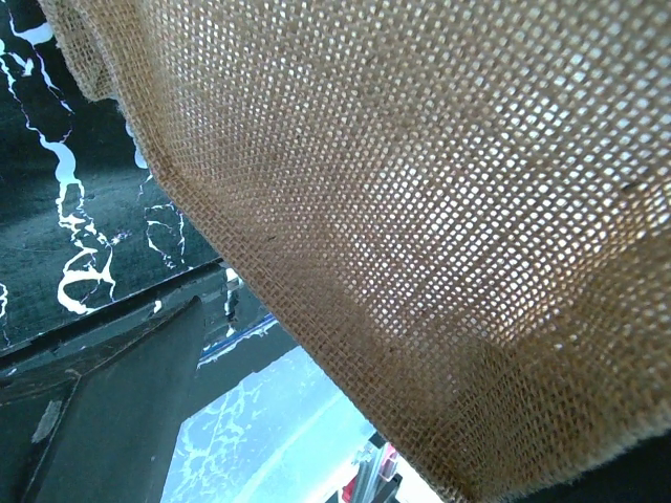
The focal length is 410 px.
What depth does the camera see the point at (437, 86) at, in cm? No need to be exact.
8 cm
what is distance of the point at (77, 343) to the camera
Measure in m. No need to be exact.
0.21 m
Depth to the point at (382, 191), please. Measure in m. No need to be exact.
0.09 m
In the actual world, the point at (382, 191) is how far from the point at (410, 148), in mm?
12 mm
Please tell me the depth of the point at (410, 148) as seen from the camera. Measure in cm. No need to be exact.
9 cm
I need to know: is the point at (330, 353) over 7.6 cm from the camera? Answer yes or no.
Yes
